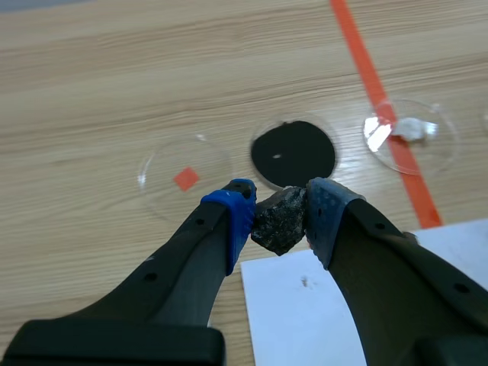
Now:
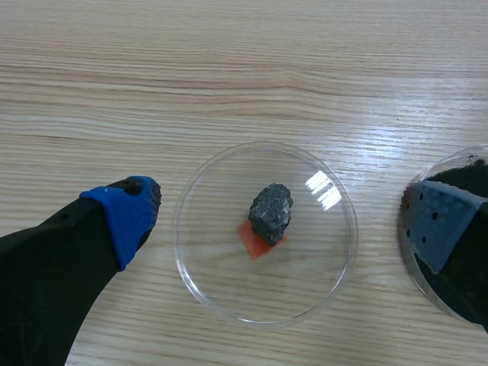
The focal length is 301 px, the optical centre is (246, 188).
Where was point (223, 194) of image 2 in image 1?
[160, 166]
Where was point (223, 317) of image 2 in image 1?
[170, 223]
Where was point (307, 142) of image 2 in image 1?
[199, 133]
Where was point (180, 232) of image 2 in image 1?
[140, 189]
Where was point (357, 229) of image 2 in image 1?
[231, 166]
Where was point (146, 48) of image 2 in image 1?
[104, 107]
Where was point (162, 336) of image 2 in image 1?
[139, 241]
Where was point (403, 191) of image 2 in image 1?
[249, 144]
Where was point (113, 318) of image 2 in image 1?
[110, 240]
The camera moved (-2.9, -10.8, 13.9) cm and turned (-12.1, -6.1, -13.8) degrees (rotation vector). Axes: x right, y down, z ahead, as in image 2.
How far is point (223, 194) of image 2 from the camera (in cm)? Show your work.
In image 1: (160, 166)
Lens distortion: small
Corrected for the turn = (160, 166) rotated by (12.1, 6.1, 13.8) degrees = (206, 85)
Disparity in y = 85 − 194 = -109 px
Pixels from centre = 85 − 188 = -103 px
Depth = (focal length × move down − pixels from centre × move ahead) ÷ disparity = (301 × (-10.8) − (-103) × 13.9) ÷ (-109) = (-3250.8 − (-1431.7)) ÷ (-109) = -1819.1 ÷ (-109) = 16.7 cm
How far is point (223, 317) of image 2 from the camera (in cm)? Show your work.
In image 1: (170, 223)
Lens distortion: small
Corrected for the turn = (170, 223) rotated by (12.1, 6.1, 13.8) degrees = (204, 145)
Disparity in y = 145 − 317 = -172 px
Pixels from centre = 145 − 188 = -43 px
Depth = (focal length × move down − pixels from centre × move ahead) ÷ disparity = (301 × (-10.8) − (-43) × 13.9) ÷ (-172) = (-3250.8 − (-597.7)) ÷ (-172) = -2653.1 ÷ (-172) = 15.4 cm
